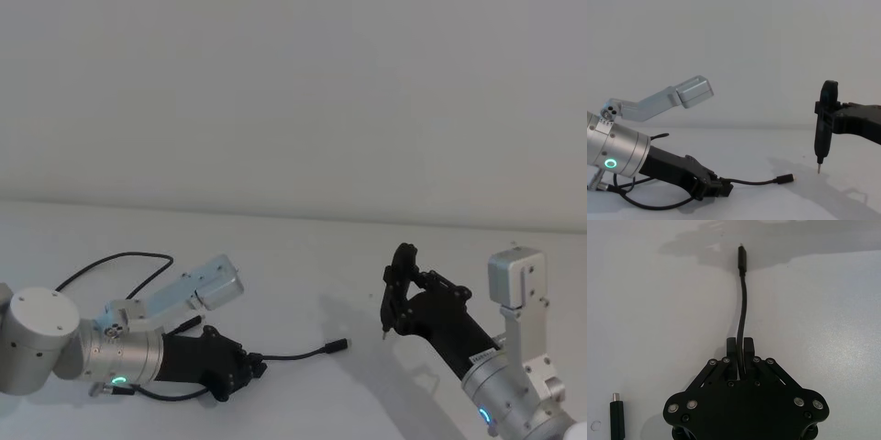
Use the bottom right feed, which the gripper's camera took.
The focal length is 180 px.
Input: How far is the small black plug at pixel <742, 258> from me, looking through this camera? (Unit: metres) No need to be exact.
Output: 0.18 metres
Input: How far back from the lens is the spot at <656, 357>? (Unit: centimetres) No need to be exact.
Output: 13 centimetres
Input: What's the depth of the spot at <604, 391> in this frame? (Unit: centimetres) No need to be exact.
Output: 12 centimetres
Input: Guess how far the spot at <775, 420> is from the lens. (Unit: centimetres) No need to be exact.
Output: 8 centimetres
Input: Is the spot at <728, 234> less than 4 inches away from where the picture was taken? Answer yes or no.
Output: no
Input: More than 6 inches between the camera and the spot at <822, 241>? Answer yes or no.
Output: yes
